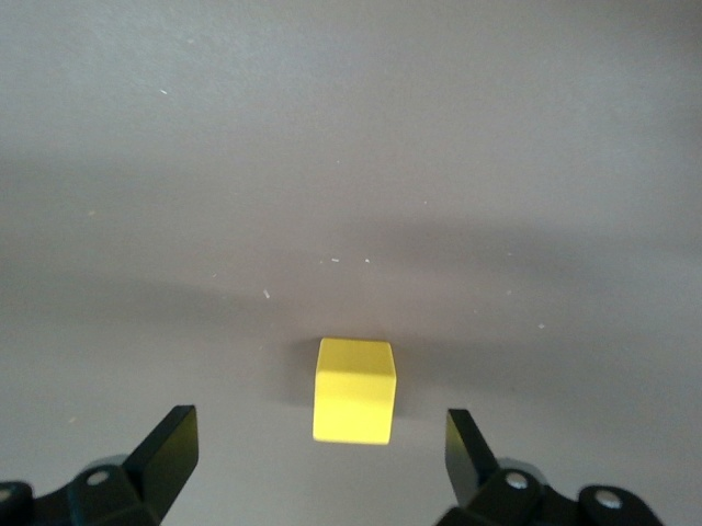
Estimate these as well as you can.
the yellow block broader than 0.03 meters
Write 1 for yes and 0 for no.
1
Guess how far the yellow block is from the lens.
0.257 meters from the camera.
